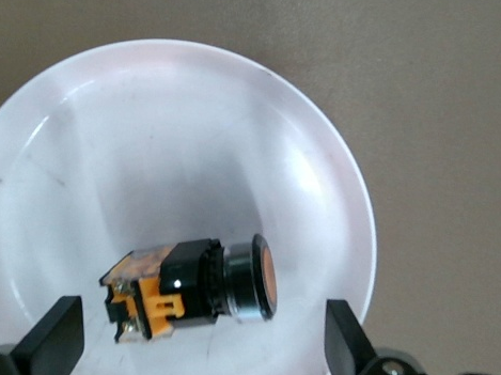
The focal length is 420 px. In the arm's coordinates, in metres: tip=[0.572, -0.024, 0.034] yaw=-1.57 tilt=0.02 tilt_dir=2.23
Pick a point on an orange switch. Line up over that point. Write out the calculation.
Orange switch: at (190, 285)
Where the gripper would land: (208, 309)
Error right in the image ≈ -0.007 m
Error up in the image ≈ 0.011 m
Image right, in the arm's axes = (cos(yaw), sin(yaw)) = (cos(-1.57), sin(-1.57)) = (0.001, -1.000)
Image up, in the arm's axes = (-sin(yaw), cos(yaw)) = (1.000, 0.001)
Move = error right × image right + error up × image up = -0.007 × (0.001, -1.000) + 0.011 × (1.000, 0.001) = (0.011, 0.007) m
New position = tip + move = (0.572, -0.024) + (0.011, 0.007) = (0.583, -0.017) m
Distance to move = √(0.011² + 0.007²) = 0.013 m
Lined up before moving (within 0.02 m)? 0.013 < 0.02, so yes
